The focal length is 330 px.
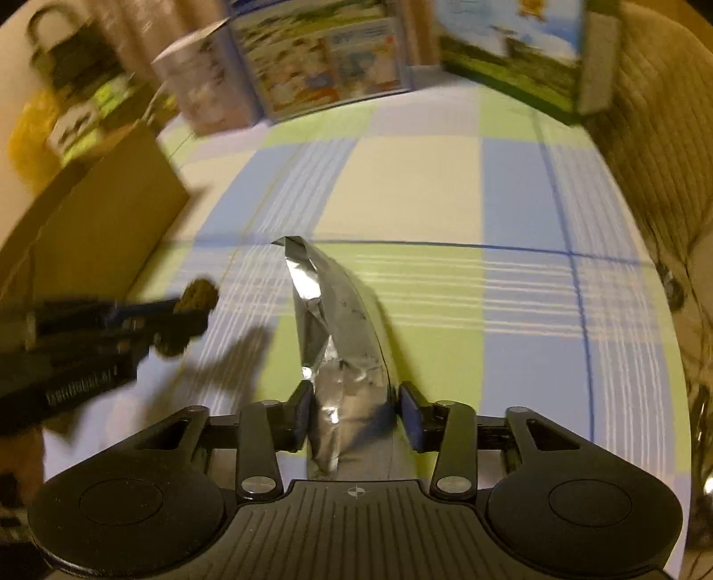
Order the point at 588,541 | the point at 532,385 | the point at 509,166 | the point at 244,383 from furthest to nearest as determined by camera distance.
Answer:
1. the point at 509,166
2. the point at 244,383
3. the point at 532,385
4. the point at 588,541

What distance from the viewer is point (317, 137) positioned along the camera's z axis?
39.4 cm

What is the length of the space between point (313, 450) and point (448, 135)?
14.37 inches

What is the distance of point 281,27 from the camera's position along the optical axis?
315mm

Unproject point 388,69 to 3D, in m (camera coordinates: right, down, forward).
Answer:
(0.046, -0.345, 0.391)

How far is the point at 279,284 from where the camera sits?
0.269 metres

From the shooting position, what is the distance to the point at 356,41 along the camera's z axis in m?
0.348

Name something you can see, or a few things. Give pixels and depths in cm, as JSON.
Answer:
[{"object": "crumpled foil bag", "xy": [334, 330], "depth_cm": 12.3}]

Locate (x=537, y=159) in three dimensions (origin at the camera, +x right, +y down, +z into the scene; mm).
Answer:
(194, -159, 294)

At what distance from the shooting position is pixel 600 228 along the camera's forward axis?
234 millimetres

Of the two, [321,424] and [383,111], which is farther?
[383,111]

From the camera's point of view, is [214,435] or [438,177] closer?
[214,435]

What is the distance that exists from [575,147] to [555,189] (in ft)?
0.340

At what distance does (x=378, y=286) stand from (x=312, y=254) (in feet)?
0.369

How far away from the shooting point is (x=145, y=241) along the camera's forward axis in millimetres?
326

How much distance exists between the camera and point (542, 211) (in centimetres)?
25.6

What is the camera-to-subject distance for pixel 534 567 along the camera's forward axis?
0.033 metres

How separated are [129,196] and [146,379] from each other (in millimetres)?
201
